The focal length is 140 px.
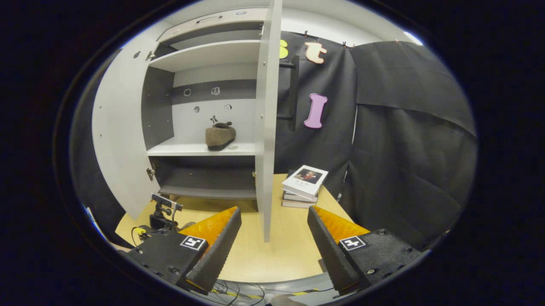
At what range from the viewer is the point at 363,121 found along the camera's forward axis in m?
0.90

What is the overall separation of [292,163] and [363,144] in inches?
24.60

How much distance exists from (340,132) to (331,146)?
15.7 cm

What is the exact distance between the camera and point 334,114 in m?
0.96

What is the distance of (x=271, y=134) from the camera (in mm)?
181

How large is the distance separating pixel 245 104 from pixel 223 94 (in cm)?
13.5

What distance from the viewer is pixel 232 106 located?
2.078ft

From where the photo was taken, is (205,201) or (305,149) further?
(305,149)

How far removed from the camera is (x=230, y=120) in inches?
26.04

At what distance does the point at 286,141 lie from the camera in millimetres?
984

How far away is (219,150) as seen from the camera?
0.45 meters

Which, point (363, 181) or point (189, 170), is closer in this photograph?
point (189, 170)

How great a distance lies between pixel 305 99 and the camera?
90.0 cm

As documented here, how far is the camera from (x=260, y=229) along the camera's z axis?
46.3 cm

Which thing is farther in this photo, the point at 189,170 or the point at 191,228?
the point at 189,170

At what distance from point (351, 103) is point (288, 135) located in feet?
2.08

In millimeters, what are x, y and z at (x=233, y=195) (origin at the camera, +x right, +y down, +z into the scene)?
(-148, 170, 482)

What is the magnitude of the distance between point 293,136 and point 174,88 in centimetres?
88.1

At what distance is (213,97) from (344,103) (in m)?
0.96

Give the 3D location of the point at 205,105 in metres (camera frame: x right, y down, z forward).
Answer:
(-0.350, -0.300, 0.602)

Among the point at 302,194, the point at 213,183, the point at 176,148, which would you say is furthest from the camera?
the point at 302,194

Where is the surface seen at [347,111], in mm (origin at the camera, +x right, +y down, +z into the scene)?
(619, -427, 955)

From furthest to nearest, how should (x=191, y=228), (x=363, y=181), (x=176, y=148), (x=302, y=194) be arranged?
(x=363, y=181) > (x=302, y=194) > (x=176, y=148) > (x=191, y=228)
